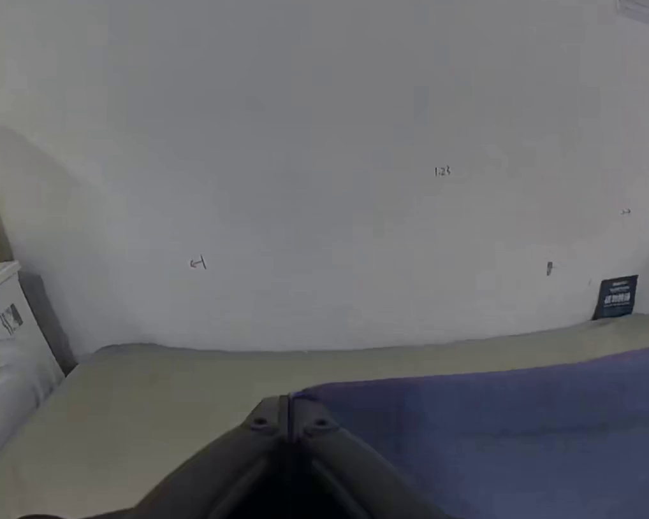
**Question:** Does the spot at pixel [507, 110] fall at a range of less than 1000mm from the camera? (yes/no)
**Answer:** Yes

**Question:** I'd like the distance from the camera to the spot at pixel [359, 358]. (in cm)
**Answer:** 95.3cm

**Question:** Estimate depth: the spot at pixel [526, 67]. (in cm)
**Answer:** 69.8cm

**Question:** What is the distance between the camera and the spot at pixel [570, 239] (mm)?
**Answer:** 875mm

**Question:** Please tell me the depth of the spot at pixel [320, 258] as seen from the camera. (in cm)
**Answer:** 91.6cm

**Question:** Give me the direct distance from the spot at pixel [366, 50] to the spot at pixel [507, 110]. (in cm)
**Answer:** 36.0cm

